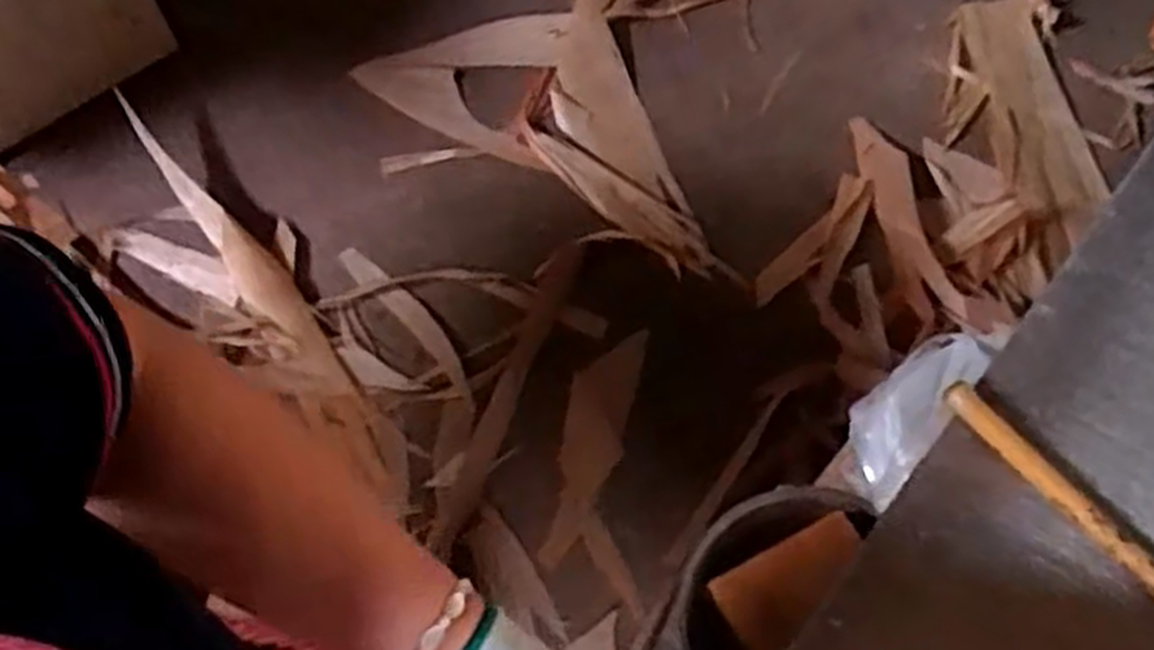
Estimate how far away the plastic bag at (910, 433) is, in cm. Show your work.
Opposite edges: (964, 333), (850, 490)
Actual size: about 15.7 cm
Size in the image = sqrt((964 - 850)^2 + (490 - 333)^2) = 194 px
Focal length: about 990 px
Distance = focal length * actual size / size in the image = 990 * 15.7 / 194 = 80.1 cm
